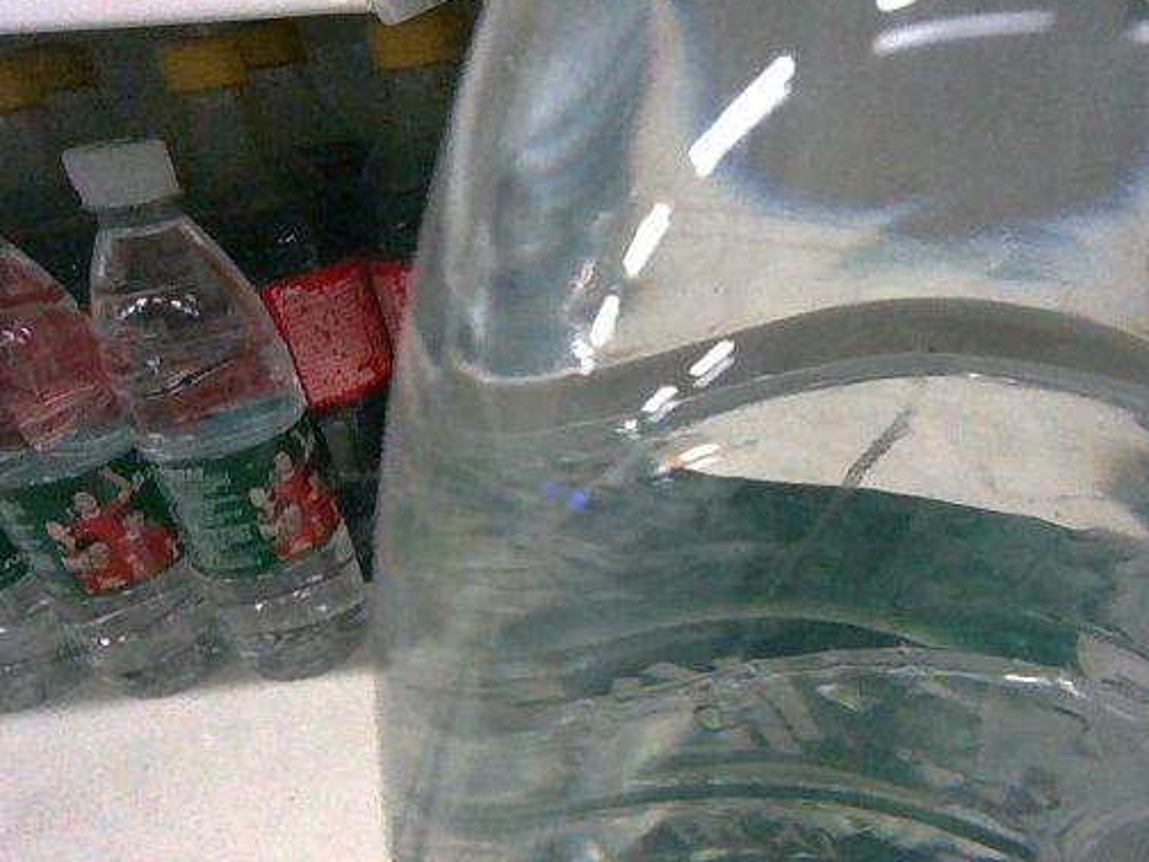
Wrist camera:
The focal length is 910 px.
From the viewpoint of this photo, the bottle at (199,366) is 33.5 centimetres away.
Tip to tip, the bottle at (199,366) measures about 22.0 centimetres.
